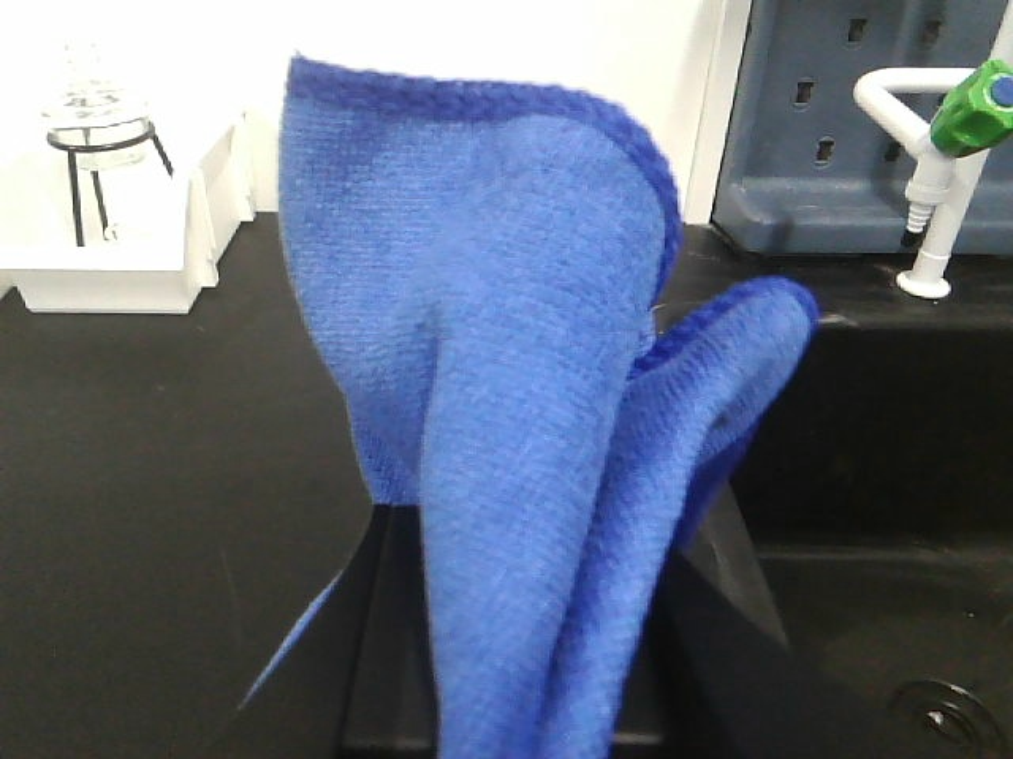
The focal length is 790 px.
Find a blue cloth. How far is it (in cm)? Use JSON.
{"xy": [523, 429], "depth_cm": 8.7}
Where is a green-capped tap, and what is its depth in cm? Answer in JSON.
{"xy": [950, 158], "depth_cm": 47.4}
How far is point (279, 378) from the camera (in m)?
0.566
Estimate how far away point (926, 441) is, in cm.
70.9
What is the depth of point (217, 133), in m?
0.673
